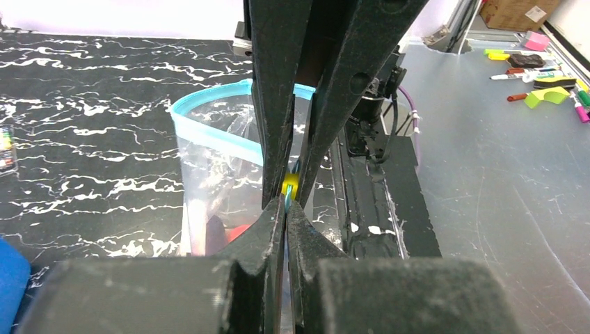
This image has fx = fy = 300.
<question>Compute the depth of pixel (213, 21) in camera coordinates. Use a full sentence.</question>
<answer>From the lens, pixel (213, 21) is about 68.3 cm away.</answer>
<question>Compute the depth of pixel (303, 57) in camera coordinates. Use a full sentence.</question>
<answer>From the lens, pixel (303, 57) is about 13.3 cm away.</answer>
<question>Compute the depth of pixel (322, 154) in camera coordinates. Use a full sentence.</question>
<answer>From the lens, pixel (322, 154) is about 14.1 cm away.</answer>
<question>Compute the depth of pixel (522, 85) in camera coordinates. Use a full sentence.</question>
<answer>From the lens, pixel (522, 85) is about 64.2 cm away.</answer>
